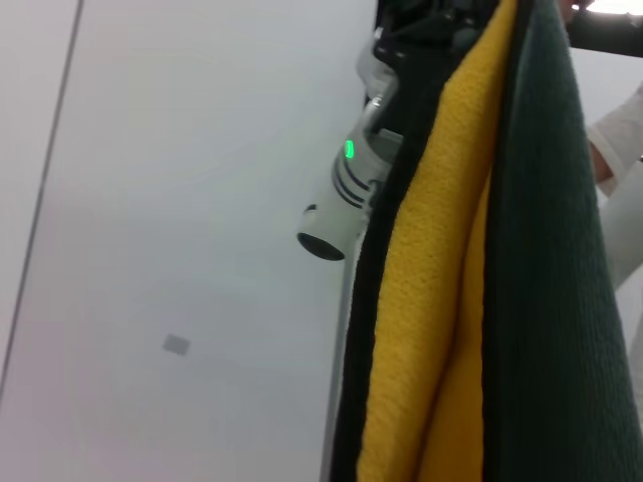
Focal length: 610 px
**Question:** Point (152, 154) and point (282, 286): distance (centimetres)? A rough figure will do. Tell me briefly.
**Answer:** As the crow flies, point (152, 154) to point (282, 286) is 24cm.

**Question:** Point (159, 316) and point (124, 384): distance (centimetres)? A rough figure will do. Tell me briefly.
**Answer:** As the crow flies, point (159, 316) to point (124, 384) is 9cm.

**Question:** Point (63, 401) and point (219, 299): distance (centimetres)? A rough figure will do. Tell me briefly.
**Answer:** As the crow flies, point (63, 401) to point (219, 299) is 22cm.

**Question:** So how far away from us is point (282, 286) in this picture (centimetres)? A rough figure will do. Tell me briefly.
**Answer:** Point (282, 286) lies at roughly 79cm from the camera.

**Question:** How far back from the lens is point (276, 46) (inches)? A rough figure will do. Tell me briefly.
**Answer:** Looking through the camera, point (276, 46) is about 32in away.

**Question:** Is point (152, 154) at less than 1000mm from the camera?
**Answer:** Yes.

